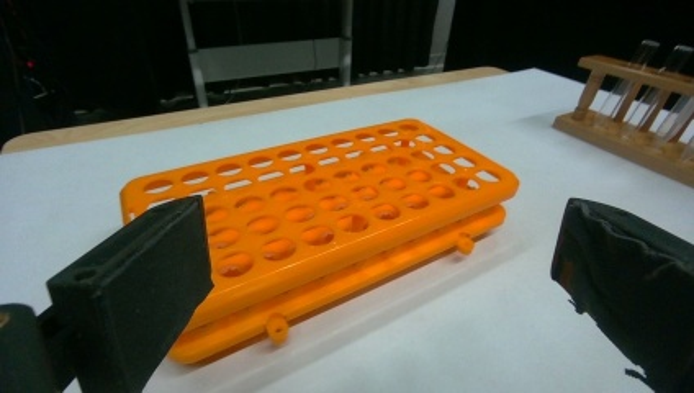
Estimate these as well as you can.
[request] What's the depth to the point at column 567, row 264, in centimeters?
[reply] 8.2 centimeters.
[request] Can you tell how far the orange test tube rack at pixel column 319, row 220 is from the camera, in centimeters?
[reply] 20.6 centimeters.
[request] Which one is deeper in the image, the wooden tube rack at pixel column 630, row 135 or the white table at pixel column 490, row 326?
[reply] The wooden tube rack.
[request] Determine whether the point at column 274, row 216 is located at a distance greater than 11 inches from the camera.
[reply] No.
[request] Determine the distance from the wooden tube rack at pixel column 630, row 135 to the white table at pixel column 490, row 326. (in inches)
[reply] 13.3 inches.
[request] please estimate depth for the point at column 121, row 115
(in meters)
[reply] 1.632 meters.
